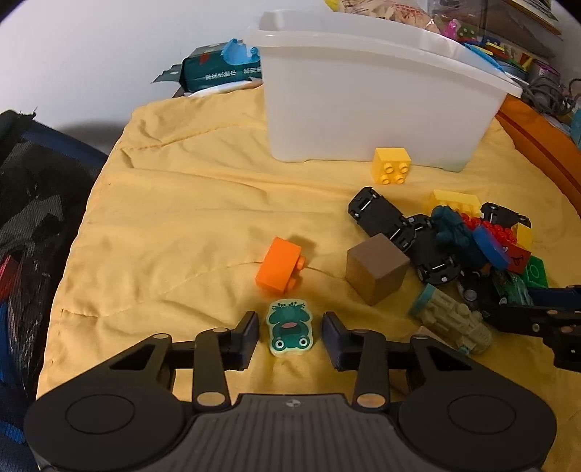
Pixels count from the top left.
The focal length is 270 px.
Q: What depth does the camera see the frog eraser at?
a) 7.7 cm
b) 14.5 cm
A: b) 14.5 cm
Q: the orange brick how wide
a) 2.7 cm
b) 1.5 cm
c) 0.9 cm
A: a) 2.7 cm
Q: What distance is the brown cube from the camera at?
a) 15.6 cm
b) 10.7 cm
A: a) 15.6 cm
Q: Depth of the orange brick from the viewer?
a) 17.0 cm
b) 8.0 cm
A: a) 17.0 cm
